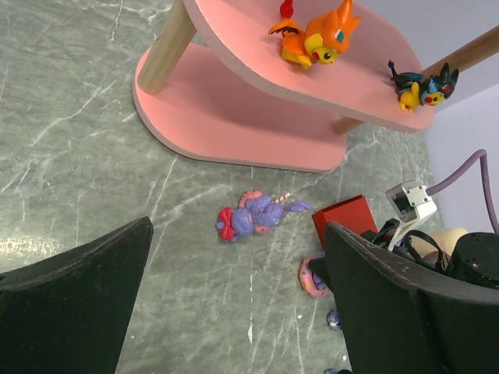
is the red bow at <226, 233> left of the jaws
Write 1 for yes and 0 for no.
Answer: 1
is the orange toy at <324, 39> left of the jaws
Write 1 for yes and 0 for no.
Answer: 0
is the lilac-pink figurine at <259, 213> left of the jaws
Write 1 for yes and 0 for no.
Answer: 0
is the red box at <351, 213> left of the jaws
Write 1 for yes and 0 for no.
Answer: 0
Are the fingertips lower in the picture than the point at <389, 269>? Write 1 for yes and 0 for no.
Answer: 0
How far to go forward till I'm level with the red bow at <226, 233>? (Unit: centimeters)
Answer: 12.5 cm
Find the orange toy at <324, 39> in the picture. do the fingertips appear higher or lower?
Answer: lower
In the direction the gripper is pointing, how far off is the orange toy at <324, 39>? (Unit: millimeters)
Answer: 161 mm
